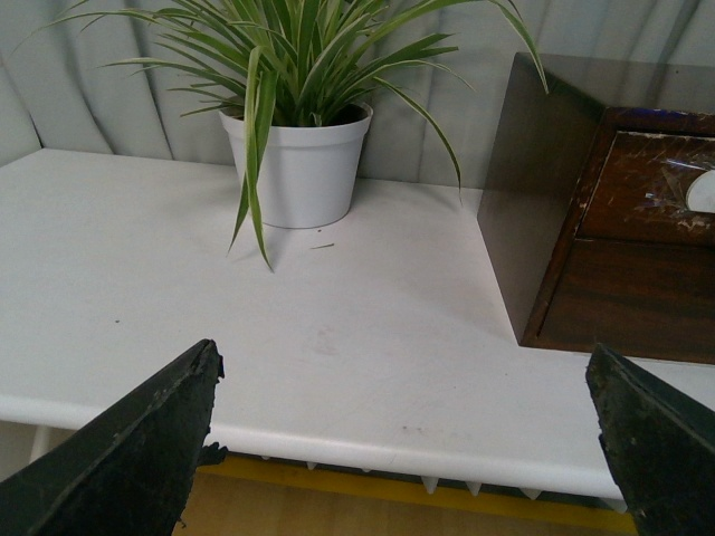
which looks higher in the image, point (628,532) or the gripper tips the gripper tips
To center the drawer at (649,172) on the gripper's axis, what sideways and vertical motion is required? right by 19.4cm / down by 2.2cm
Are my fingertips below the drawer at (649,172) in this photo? yes
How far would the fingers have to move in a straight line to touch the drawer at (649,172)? 29.6cm
